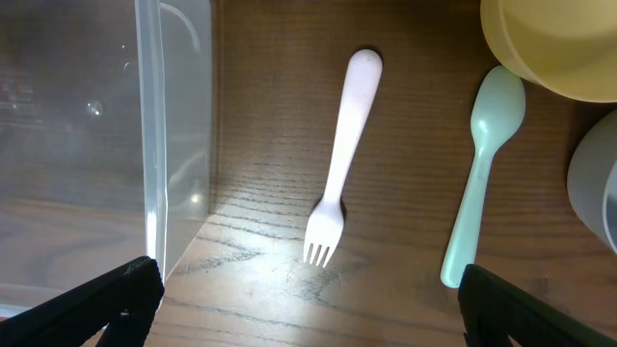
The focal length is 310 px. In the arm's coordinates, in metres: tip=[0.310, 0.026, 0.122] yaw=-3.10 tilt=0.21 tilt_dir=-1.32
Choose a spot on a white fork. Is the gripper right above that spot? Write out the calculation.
White fork: at (324, 227)
Going straight down, the gripper lands at: (314, 180)
Error right in the picture ≈ 0.008 m
Error up in the picture ≈ -0.033 m
Picture right, in the arm's axes = (cos(yaw), sin(yaw)) = (cos(-3.10), sin(-3.10)) = (-0.999, -0.042)
Picture up, in the arm's axes = (-sin(yaw), cos(yaw)) = (0.042, -0.999)
Move = error right × picture right + error up × picture up = 0.008 × (-0.999, -0.042) + (-0.033) × (0.042, -0.999) = (-0.009, 0.033) m
New position = tip + move = (0.310, 0.026) + (-0.009, 0.033) = (0.301, 0.059) m
Distance to move = √((-0.009)² + 0.033²) = 0.034 m
Lined up (within 0.02 m)? 0.034 ≥ 0.02, so no
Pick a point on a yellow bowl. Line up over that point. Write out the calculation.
Yellow bowl: at (551, 37)
Going straight down, the gripper lands at: (314, 180)
Error right in the picture ≈ 0.147 m
Error up in the picture ≈ 0.095 m
Picture right, in the arm's axes = (cos(yaw), sin(yaw)) = (cos(-3.10), sin(-3.10)) = (-0.999, -0.042)
Picture up, in the arm's axes = (-sin(yaw), cos(yaw)) = (0.042, -0.999)
Move = error right × picture right + error up × picture up = 0.147 × (-0.999, -0.042) + 0.095 × (0.042, -0.999) = (-0.143, -0.101) m
New position = tip + move = (0.310, 0.026) + (-0.143, -0.101) = (0.167, -0.075) m
Distance to move = √((-0.143)² + (-0.101)²) = 0.175 m
Lined up before moving (within 0.02 m)? 0.175 ≥ 0.02, so no
